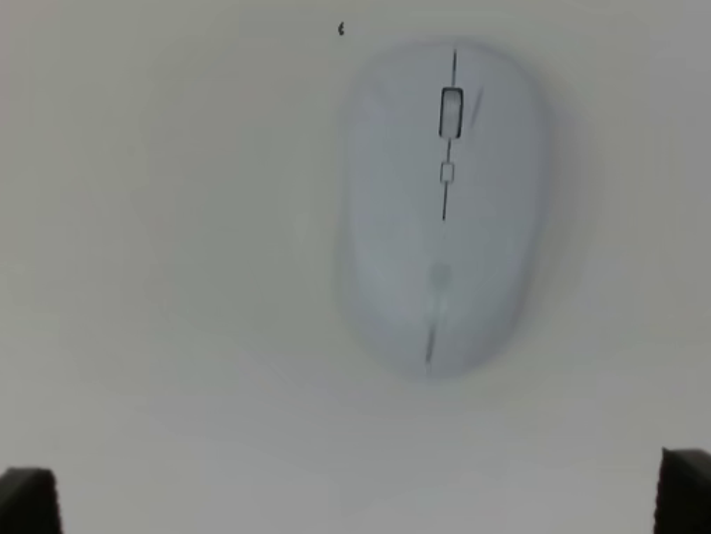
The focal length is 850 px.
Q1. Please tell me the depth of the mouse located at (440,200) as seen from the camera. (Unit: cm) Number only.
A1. 27.8

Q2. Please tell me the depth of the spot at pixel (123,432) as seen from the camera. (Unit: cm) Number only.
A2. 28.1

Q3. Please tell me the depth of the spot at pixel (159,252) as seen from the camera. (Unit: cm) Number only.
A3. 28.0

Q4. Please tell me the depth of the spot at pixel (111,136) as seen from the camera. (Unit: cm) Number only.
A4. 28.0

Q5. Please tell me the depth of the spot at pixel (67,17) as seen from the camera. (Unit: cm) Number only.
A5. 27.9

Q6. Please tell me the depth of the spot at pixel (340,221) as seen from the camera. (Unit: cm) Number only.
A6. 28.0

